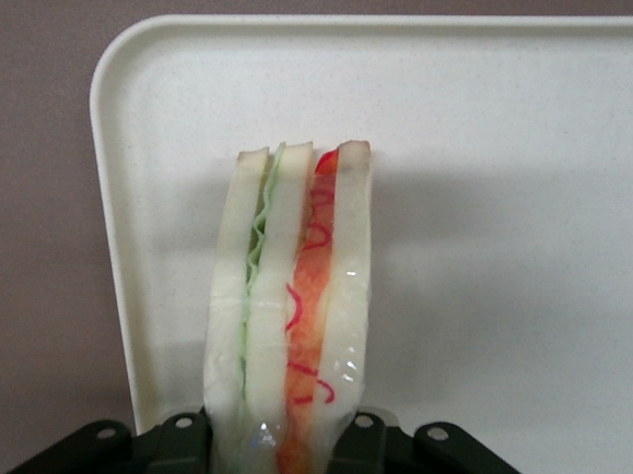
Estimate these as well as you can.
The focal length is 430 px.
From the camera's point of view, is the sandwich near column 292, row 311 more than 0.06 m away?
yes
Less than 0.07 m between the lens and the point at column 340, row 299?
no
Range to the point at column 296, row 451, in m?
0.115 m
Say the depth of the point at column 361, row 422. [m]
0.114 m
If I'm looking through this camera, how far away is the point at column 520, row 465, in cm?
21.4 cm
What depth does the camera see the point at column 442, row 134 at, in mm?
175 mm
